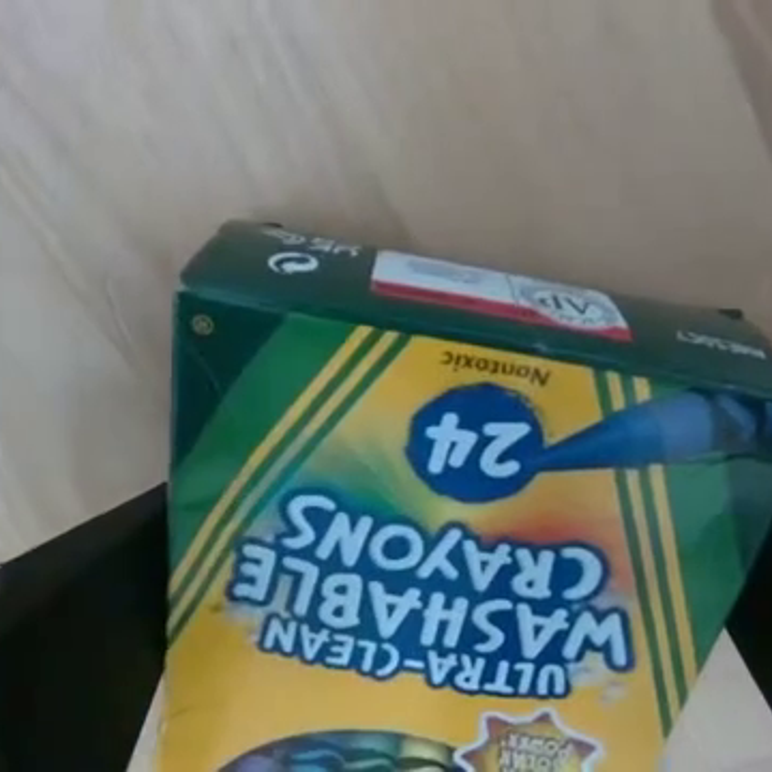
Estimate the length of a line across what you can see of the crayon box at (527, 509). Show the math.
Physical size ≈ 7.2 cm
Opposite edges: (171, 496), (771, 518)
Size in pixels = √((771 - 171)² + (518 - 496)²) = 600 px
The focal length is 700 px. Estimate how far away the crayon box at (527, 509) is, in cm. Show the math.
Distance from the camera = focal length × physical size / size in pixels = 700 × 7.2 / 600 = 8.4 cm
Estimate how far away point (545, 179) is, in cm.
9.4
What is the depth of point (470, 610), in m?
0.090
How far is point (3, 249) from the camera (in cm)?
10.3
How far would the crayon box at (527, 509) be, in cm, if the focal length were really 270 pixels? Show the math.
Distance from the camera = focal length × physical size / size in pixels = 270 × 7.2 / 600 = 3.2 cm
